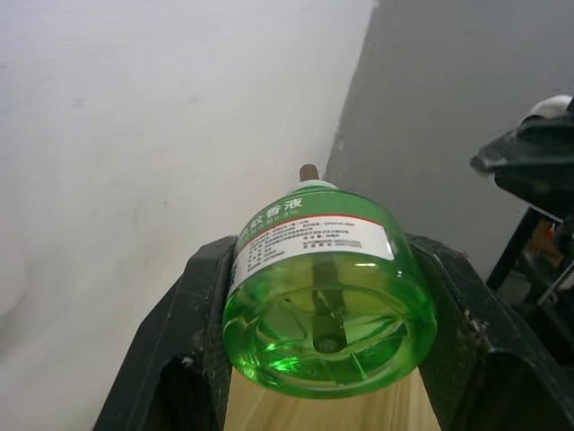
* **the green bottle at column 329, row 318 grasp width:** 5 cm
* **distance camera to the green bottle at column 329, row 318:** 7 cm
